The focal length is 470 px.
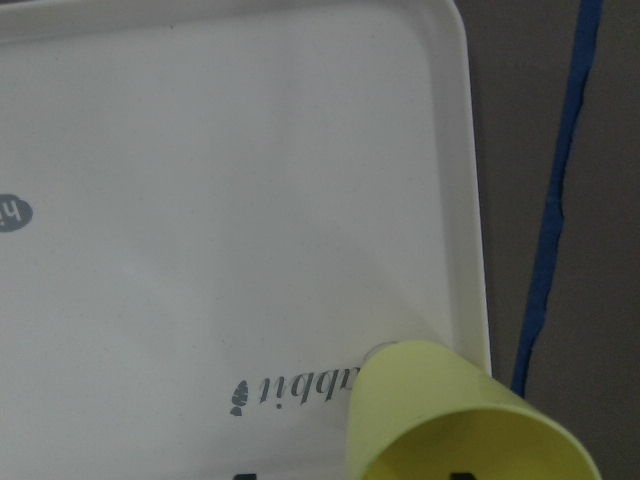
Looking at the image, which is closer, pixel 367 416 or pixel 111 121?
pixel 367 416

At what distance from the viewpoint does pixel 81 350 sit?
207mm

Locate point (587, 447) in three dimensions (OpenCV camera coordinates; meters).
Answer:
(0.128, 0.098, 0.221)

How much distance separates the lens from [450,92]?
7.69 inches

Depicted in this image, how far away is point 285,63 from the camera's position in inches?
7.66

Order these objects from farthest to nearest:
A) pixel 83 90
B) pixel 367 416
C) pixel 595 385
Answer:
pixel 595 385 > pixel 83 90 > pixel 367 416

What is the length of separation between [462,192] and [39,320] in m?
0.194

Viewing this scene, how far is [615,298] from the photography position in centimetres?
21.2

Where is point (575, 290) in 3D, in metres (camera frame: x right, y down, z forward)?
(0.116, 0.022, 0.211)

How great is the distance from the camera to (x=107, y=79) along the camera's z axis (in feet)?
0.634

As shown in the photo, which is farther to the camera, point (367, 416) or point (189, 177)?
point (189, 177)

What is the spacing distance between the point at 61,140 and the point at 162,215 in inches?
2.04

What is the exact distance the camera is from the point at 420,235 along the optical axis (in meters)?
0.205

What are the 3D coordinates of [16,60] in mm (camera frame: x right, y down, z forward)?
(-126, -75, 191)

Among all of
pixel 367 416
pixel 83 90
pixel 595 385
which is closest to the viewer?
pixel 367 416

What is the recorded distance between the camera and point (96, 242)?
0.661 feet

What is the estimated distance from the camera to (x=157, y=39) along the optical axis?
19.2 centimetres

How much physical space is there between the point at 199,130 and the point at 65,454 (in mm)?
160

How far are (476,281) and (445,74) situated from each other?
0.293ft

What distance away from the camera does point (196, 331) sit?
0.682 feet

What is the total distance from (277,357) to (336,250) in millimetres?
56

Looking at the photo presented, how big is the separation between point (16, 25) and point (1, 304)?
0.385 ft

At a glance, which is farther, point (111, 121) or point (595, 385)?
point (595, 385)
